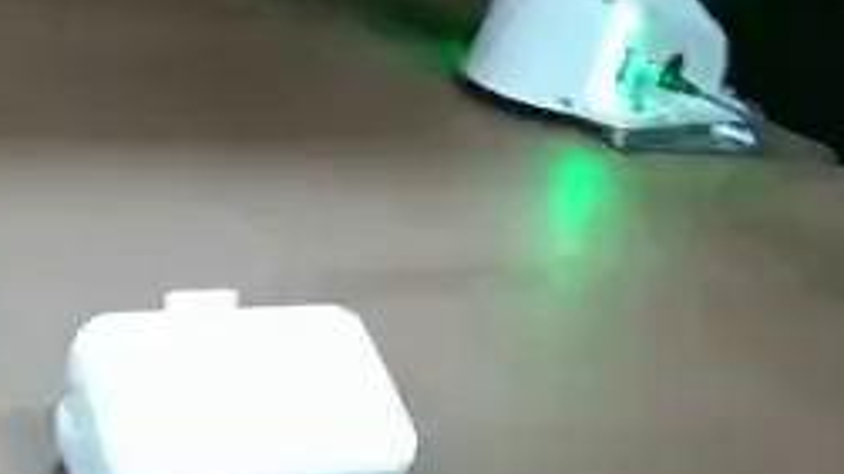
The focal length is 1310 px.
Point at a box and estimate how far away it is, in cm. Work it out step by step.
Location: (237, 425)
Edge pixels: (55, 438), (399, 394)
Apparent span = sqrt((399 - 55)**2 + (438 - 394)**2) = 347 px
Physical span ~ 11.5 cm
Depth = focal length * physical span / apparent span = 1310 * 11.5 / 347 = 43.4 cm
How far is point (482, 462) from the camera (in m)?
0.496
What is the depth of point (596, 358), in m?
0.595
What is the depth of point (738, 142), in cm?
95.5
